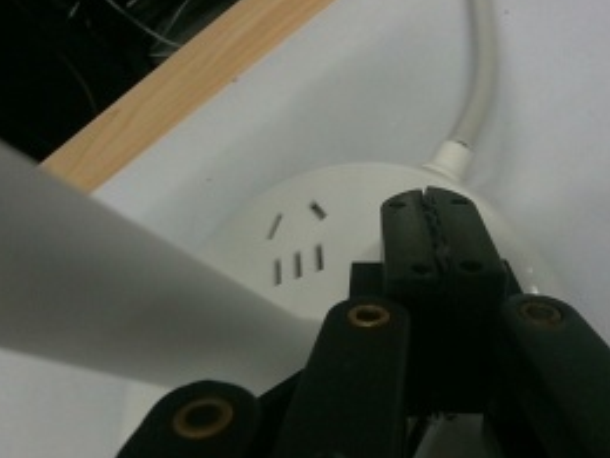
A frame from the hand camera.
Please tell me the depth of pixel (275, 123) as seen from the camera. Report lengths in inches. 8.6 in
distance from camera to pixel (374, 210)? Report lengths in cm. 12.7 cm
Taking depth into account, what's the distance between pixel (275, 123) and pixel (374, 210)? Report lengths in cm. 10.3 cm
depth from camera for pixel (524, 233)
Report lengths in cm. 13.7 cm
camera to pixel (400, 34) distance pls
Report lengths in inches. 7.9 in
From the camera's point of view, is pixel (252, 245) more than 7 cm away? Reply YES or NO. YES
